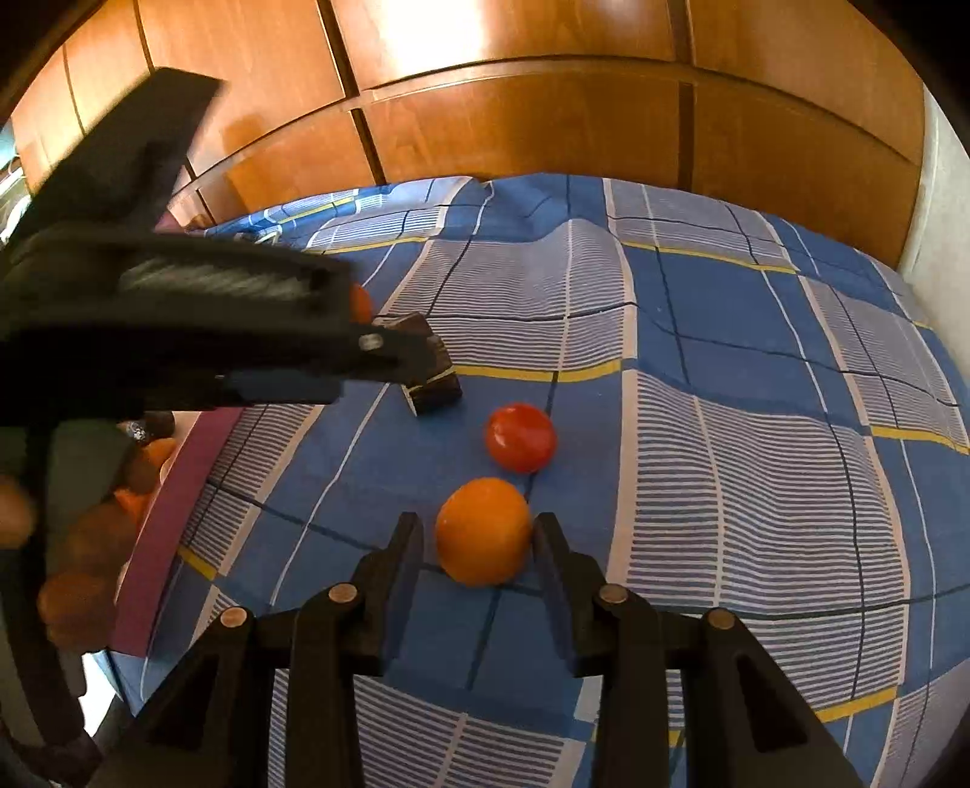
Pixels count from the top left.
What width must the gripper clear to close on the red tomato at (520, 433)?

2.9cm

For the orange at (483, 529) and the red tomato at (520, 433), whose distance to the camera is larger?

the red tomato

